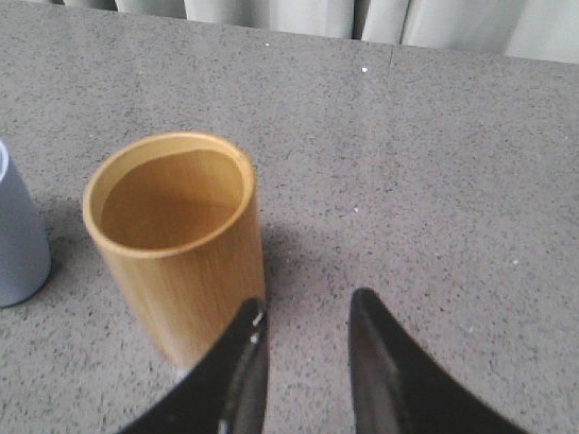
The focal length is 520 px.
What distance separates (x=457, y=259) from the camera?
0.379 metres

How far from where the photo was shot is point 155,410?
2.90 inches

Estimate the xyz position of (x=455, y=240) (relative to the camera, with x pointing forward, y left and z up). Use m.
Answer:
(0.389, -0.123, -0.017)

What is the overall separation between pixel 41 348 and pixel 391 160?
29.3 centimetres

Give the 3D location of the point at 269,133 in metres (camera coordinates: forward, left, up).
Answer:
(0.463, 0.018, 0.075)

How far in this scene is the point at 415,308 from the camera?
355mm

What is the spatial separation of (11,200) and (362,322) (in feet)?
0.871

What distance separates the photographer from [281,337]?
1.122 feet

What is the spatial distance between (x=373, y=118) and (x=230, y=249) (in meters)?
0.276

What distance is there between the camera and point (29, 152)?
44.9 centimetres

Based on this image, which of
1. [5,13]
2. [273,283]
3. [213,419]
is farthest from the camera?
[5,13]

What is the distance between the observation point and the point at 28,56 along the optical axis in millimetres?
535

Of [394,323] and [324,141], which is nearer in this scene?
[394,323]

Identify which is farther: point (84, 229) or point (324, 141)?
point (324, 141)

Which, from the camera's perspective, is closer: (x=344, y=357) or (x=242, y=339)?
(x=242, y=339)

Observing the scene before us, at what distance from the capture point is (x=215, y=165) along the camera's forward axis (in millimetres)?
283

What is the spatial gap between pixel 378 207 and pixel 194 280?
203 millimetres

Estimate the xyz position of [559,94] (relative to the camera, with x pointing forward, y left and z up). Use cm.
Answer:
(49.3, -25.8, 11.7)

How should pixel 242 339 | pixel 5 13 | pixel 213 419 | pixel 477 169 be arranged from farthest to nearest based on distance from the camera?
pixel 5 13 > pixel 477 169 > pixel 242 339 > pixel 213 419

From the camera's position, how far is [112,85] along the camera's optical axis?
0.505 meters

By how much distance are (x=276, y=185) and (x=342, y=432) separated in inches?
7.66

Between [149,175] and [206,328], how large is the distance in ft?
0.286

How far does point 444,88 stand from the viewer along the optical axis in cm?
50.0
